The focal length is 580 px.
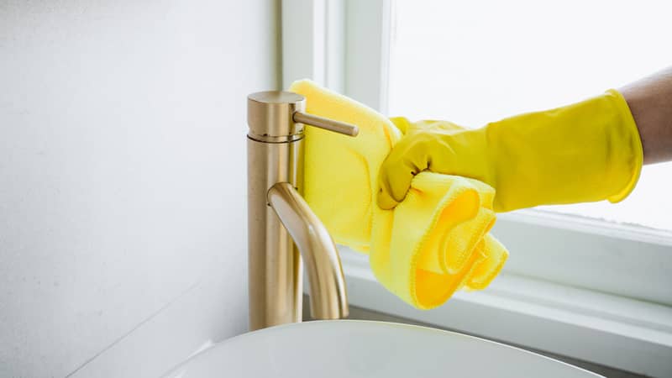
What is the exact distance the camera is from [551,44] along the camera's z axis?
2.72 ft

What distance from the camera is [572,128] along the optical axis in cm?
54

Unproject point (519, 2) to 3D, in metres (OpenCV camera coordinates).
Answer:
(0.26, -0.26, 0.82)

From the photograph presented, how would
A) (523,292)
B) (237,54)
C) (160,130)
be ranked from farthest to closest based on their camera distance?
(523,292), (237,54), (160,130)

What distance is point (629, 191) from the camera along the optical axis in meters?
0.53

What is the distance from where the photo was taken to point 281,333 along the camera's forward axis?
20.4 inches

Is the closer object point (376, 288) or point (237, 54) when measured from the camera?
point (237, 54)

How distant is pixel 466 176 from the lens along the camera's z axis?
0.53 metres

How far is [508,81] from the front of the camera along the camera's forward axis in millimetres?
867

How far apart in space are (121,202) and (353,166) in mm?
230

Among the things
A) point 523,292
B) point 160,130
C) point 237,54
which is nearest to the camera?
point 160,130

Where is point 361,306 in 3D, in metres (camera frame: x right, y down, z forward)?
(0.04, 0.18, 0.90)

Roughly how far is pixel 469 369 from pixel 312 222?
0.21 m

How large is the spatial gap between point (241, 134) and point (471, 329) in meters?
0.43

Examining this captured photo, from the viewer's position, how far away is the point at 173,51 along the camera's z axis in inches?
23.9

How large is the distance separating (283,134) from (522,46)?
1.68 ft

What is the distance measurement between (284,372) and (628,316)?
0.54 metres

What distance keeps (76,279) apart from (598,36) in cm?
72

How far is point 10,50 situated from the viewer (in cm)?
44

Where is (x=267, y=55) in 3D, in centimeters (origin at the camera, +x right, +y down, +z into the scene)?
(-9, -18, 80)

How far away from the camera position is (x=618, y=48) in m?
0.80

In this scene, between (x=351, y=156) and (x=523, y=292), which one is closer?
(x=351, y=156)

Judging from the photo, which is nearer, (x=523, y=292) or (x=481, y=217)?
(x=481, y=217)
